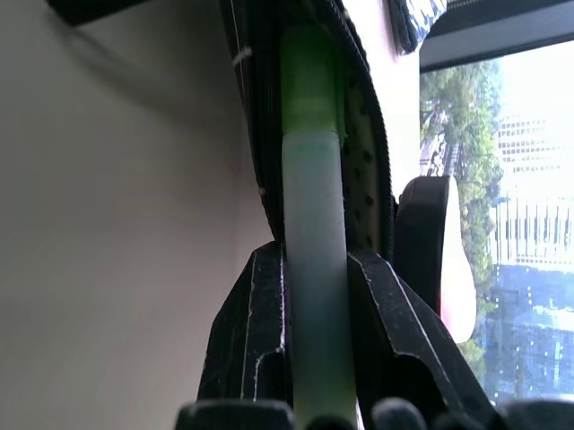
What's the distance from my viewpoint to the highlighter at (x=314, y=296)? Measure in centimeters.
roughly 7.8 centimeters
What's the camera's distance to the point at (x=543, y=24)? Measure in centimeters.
roughly 81.7 centimeters
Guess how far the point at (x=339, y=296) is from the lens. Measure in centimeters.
roughly 7.8 centimeters
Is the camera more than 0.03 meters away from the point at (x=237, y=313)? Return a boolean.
true
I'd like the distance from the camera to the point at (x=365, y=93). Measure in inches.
roughly 3.6 inches
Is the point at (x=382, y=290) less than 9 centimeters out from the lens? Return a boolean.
true
